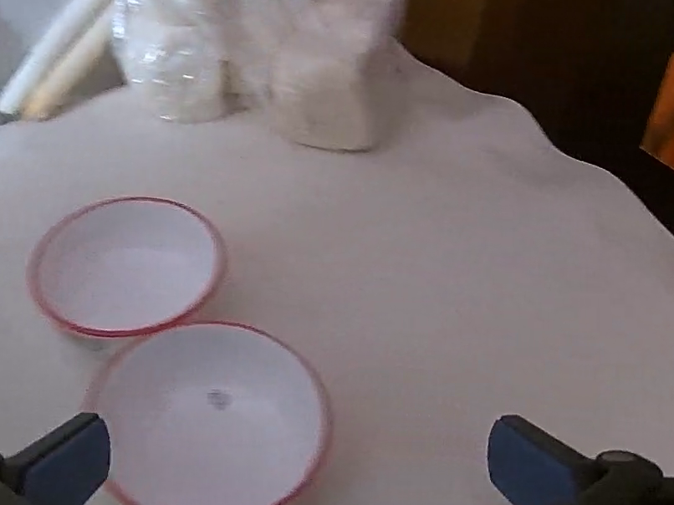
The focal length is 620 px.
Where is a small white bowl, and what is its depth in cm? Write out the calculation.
Pixel: (125, 266)
Opposite edges: (28, 283), (224, 251)
Span in pixels = sqrt((224 - 28)^2 + (283 - 251)^2) = 199 px
Physical span ≈ 9.0 cm
Depth = focal length * physical span / span in pixels = 620 * 9.0 / 199 = 28.0 cm
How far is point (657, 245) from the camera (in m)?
0.35
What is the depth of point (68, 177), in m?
0.37
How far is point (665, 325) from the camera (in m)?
0.30
